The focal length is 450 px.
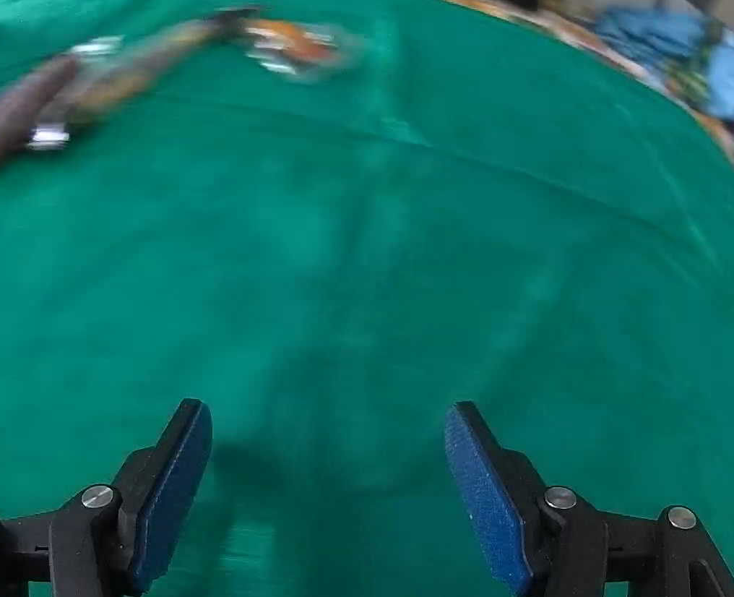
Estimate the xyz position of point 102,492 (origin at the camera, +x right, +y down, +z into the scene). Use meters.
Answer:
(-0.047, 0.036, 0.065)

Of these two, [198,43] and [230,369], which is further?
[198,43]

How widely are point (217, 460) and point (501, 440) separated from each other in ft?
0.264

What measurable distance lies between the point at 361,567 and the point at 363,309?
77mm

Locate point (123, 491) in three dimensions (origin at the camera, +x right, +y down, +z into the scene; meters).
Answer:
(-0.044, 0.036, 0.068)

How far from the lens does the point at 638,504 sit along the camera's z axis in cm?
11.9

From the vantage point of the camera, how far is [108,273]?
12.5 centimetres

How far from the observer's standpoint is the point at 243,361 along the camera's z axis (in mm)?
120

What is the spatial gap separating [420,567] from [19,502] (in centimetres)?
10.5

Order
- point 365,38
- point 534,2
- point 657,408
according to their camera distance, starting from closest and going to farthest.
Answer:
point 657,408 → point 365,38 → point 534,2

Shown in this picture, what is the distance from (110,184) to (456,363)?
0.142 m

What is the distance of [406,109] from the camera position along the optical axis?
218 mm

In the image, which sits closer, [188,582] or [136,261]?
[188,582]

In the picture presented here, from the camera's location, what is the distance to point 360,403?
0.121 metres

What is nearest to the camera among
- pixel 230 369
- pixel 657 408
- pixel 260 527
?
pixel 260 527

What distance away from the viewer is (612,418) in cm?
13.6

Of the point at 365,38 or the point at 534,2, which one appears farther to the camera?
the point at 534,2

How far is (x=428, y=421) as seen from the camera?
12.2 cm

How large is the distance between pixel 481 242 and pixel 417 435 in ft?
0.277

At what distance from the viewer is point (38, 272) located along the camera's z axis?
118 millimetres

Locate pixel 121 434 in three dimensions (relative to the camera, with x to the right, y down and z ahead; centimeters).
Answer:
(-6.3, 3.6, 9.8)

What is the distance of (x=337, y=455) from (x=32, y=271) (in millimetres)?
115

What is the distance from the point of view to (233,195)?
15.6 centimetres
